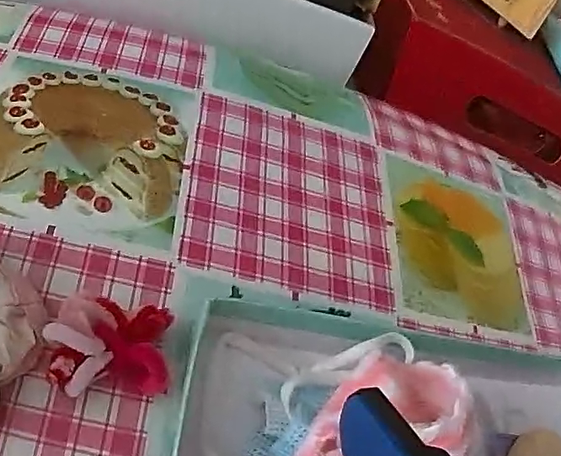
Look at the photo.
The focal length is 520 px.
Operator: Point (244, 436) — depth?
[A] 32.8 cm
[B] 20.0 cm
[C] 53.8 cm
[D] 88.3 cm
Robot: B
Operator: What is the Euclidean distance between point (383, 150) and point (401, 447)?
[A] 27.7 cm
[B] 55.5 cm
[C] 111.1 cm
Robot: A
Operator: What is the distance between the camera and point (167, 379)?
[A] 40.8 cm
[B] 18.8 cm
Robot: B
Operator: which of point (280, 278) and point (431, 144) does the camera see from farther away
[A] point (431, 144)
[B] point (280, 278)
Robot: A
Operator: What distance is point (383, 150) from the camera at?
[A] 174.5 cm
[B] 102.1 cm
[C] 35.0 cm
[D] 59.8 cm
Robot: C
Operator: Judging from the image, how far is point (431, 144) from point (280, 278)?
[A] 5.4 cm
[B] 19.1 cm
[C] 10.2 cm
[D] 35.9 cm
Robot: B
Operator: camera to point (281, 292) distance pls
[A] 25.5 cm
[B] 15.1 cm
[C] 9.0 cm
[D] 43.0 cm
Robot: A
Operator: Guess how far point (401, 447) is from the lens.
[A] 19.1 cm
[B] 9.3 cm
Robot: B
